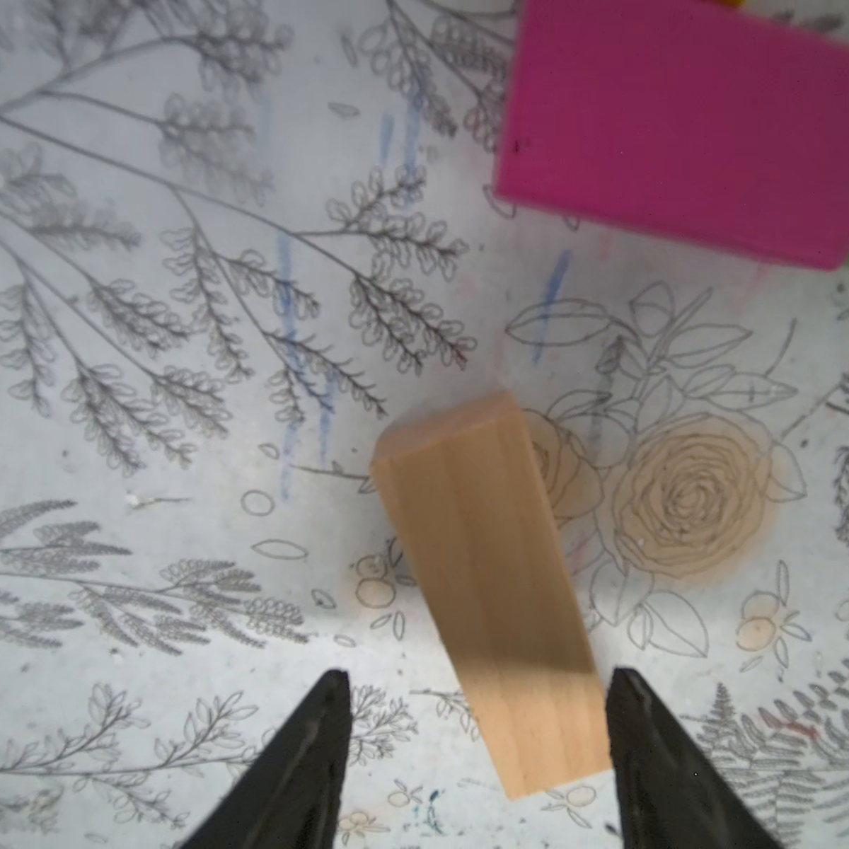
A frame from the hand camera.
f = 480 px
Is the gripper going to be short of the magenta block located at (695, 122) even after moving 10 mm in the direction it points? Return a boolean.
True
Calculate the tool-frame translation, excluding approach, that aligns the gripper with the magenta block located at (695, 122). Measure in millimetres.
The sideways and vertical offset from the gripper's axis to the magenta block located at (695, 122) is 32 mm to the right and 94 mm up.
